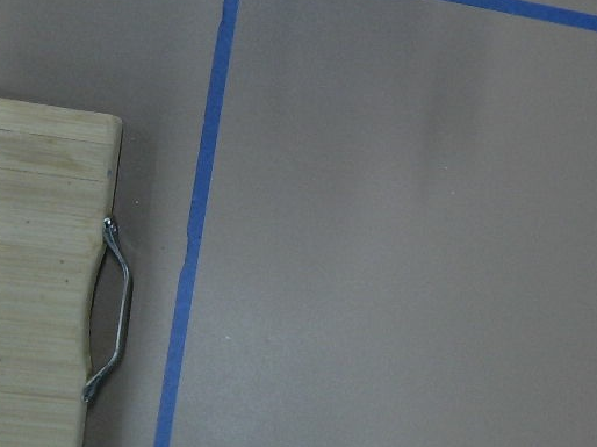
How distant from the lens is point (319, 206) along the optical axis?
358 millimetres

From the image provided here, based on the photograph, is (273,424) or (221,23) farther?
(273,424)

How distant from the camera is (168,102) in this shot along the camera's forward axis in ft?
1.135

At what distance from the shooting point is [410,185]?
361mm

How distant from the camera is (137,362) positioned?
0.358m

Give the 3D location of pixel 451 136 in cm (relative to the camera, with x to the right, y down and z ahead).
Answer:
(10.4, -5.9, 36.0)

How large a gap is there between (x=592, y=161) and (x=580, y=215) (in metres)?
0.038

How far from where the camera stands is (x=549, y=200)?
0.368 m

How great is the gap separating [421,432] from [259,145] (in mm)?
227

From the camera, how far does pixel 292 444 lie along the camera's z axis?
37.0cm

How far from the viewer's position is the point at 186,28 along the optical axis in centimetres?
34.3

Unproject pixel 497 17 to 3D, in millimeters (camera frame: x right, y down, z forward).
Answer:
(135, -139, 355)

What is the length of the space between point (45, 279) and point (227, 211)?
0.117 m

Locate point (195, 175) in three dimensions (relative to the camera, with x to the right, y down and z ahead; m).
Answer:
(-0.067, -0.031, 0.351)

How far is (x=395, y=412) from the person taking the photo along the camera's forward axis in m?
0.373

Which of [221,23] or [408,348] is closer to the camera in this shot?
[221,23]

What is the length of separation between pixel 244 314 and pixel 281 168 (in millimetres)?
100

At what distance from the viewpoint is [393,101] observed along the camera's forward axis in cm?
35.5

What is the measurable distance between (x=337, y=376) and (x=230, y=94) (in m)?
0.202

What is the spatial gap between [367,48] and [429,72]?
4.5 cm
